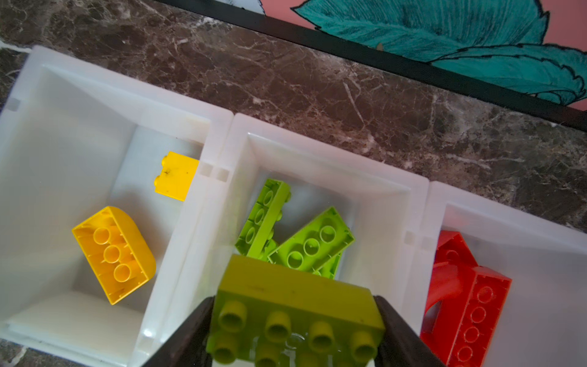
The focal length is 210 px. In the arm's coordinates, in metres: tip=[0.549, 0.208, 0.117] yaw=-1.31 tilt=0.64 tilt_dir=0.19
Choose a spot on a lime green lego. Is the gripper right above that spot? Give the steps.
Lime green lego: at (295, 295)
Going straight down, the gripper lands at: (292, 306)
Offset right in the image ≈ 0.000 m
Offset up in the image ≈ 0.011 m
Image right, in the arm's axes = (cos(yaw), sin(yaw)) = (cos(-1.31), sin(-1.31)) = (0.258, -0.966)
Image up, in the arm's axes = (-sin(yaw), cos(yaw)) = (0.966, 0.258)
Move = offset right * image right + offset up * image up = 0.000 * (0.258, -0.966) + 0.011 * (0.966, 0.258) = (0.011, 0.003) m
New position = tip + move = (0.549, 0.208) + (0.011, 0.003) = (0.560, 0.211) m
Distance to move = sqrt(0.011^2 + 0.003^2) = 0.011 m
Lined up (within 0.02 m)? 0.011 < 0.02, so yes
